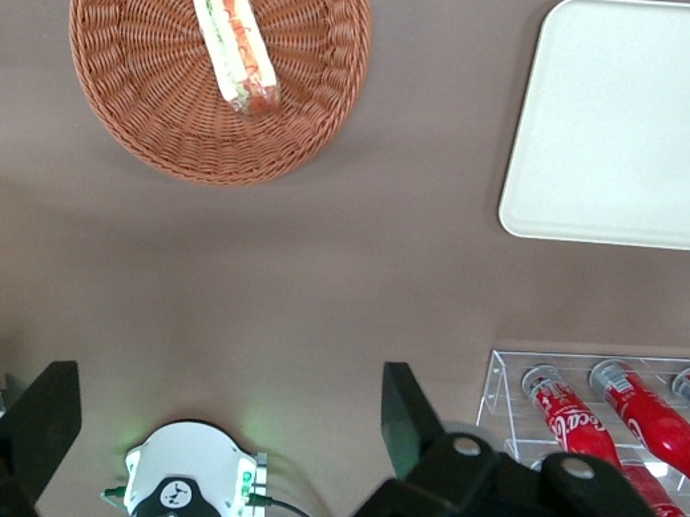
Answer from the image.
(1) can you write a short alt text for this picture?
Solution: a robot gripper's view of a table with a wrapped sandwich in a wicker basket, a white tray and some red bottles in a clear bin.
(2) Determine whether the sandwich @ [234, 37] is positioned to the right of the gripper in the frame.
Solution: no
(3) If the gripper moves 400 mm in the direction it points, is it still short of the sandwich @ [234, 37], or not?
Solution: no
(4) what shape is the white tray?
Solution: a rectangle with rounded corners
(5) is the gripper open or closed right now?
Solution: it's open
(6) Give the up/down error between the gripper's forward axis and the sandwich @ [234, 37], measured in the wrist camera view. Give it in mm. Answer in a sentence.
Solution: In the end effector frame, the vertical misalignment between the approach axis and the sandwich @ [234, 37] is 150 mm up.
